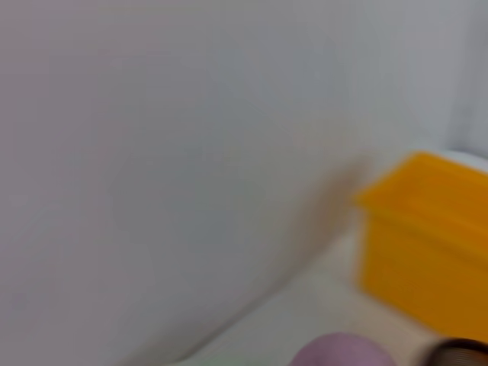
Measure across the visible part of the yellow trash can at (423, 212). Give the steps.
Physical size ≈ 18.5 cm
Opposite edges: (423, 152), (423, 322)
Size in pixels = 322 - 152 = 170 px
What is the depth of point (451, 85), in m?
0.62
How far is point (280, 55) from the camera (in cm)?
34.9
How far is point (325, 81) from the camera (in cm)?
40.3
